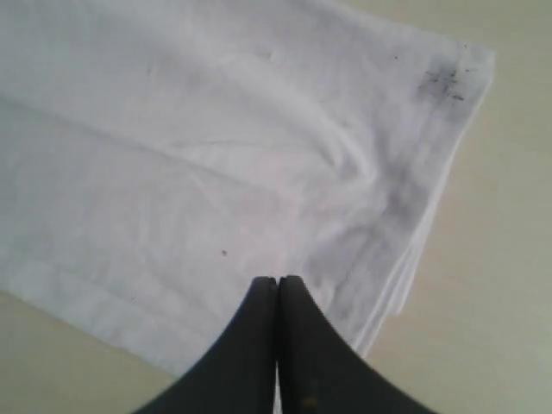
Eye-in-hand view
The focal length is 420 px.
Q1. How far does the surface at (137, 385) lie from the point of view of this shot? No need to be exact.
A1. About 26 cm.

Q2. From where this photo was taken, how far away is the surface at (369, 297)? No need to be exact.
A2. Roughly 26 cm from the viewpoint.

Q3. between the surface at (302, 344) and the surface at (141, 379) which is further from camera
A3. The surface at (141, 379) is farther.

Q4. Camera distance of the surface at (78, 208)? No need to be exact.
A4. Looks like 26 cm.

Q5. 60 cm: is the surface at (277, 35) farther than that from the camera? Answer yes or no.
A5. no

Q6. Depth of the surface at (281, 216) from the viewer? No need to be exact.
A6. 26 cm from the camera.

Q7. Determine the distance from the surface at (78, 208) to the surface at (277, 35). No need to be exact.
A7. The distance is about 16 cm.

